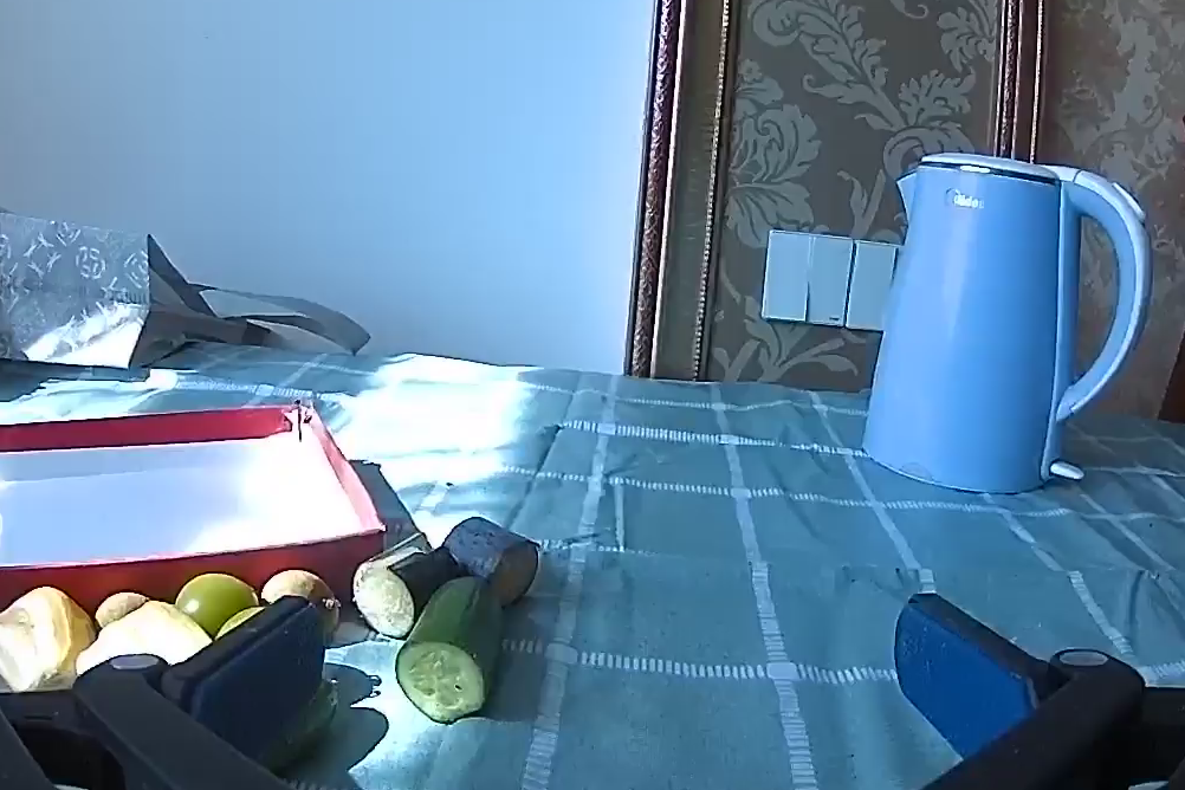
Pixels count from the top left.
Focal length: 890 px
Measuring distance in pixels from the image's bottom edge, which of the cucumber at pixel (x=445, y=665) or the blue kettle is closer?
the cucumber
Would the red-walled tray at pixel (x=162, y=499) be left of centre in a horizontally flipped copy of this image?
no
If a scanner moves across this frame left to right, which of the cucumber or the blue kettle gets scanned earlier?
the cucumber
If a box is put right beside the blue kettle on its right-hand side in the picture, is it horizontally closer to the cucumber than the blue kettle is?
no
If both were identical tools, which would look larger to this wrist camera, the cucumber or the blue kettle?
the cucumber
If the grey patterned bag at pixel (x=58, y=291) were slid straight up to the top edge of the photo, would it still be in the left half?
yes
